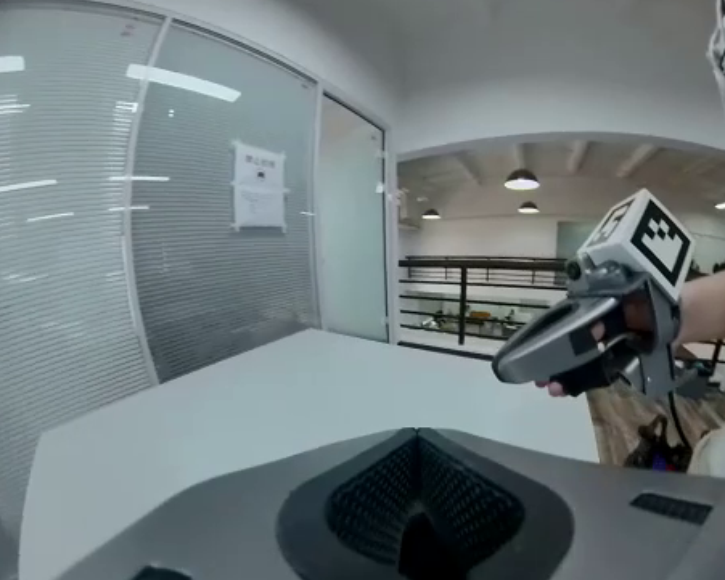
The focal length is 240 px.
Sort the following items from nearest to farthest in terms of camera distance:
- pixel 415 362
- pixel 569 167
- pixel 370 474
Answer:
pixel 370 474, pixel 415 362, pixel 569 167

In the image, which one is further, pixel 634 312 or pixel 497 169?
pixel 497 169

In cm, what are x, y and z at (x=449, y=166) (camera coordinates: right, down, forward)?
(149.6, -230.8, 398.1)

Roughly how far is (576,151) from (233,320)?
4882 millimetres

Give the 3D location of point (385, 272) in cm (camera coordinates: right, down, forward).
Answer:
(21.9, -17.8, 239.7)

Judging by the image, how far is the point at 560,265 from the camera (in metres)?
1.823

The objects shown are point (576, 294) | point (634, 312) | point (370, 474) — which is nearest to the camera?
point (370, 474)

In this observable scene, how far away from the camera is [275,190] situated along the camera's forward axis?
55.05 inches

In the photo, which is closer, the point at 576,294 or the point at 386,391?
the point at 576,294

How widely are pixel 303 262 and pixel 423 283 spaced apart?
5.055 feet

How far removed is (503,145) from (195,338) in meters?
2.646

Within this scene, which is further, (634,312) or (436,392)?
(436,392)

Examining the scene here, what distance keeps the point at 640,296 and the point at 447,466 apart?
184mm

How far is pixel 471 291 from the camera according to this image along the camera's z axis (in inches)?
105.07

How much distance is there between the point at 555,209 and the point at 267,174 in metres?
4.738

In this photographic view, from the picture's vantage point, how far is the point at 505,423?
332 mm

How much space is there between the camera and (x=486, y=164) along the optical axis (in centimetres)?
373.8

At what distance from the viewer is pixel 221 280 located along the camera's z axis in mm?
1193

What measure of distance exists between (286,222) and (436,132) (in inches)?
67.53

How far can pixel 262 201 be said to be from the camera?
134.2 cm

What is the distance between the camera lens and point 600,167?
285.7 cm

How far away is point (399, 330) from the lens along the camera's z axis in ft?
8.433

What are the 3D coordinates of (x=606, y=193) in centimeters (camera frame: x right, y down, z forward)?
(431.2, -193.6, 288.0)
